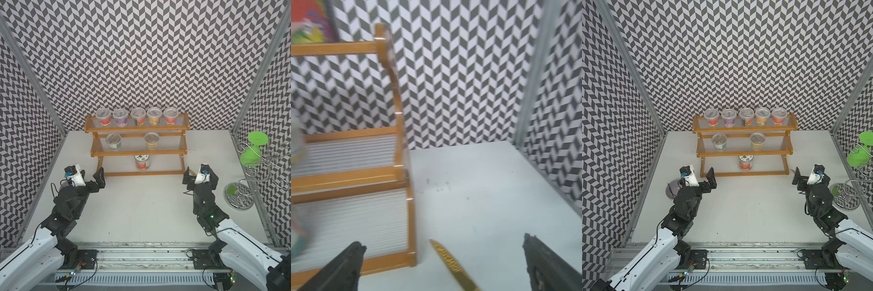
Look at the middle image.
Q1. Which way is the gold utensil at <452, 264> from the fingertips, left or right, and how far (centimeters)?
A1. 2.8 cm to the right

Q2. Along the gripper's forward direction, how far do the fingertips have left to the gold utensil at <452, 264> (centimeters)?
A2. 10.8 cm

